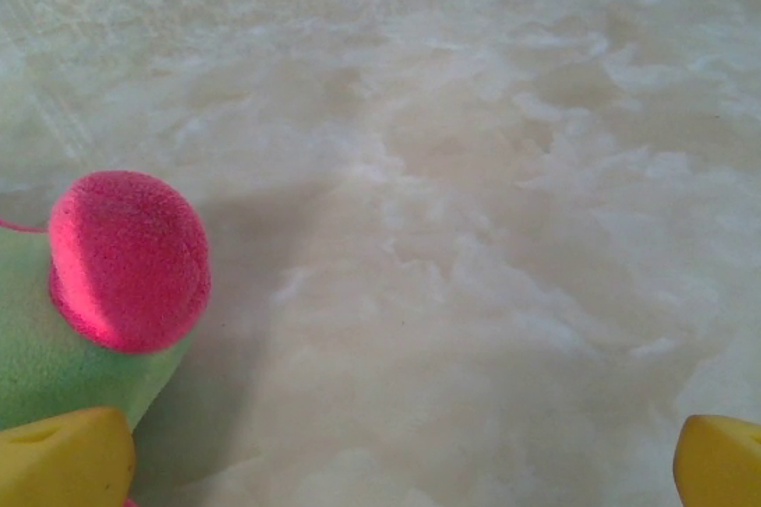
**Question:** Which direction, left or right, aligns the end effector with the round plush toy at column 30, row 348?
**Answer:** Left

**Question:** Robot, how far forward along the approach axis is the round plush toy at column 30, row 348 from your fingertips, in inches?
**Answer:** Roughly 1.0 inches

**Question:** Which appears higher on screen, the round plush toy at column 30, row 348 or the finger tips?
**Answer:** The round plush toy at column 30, row 348

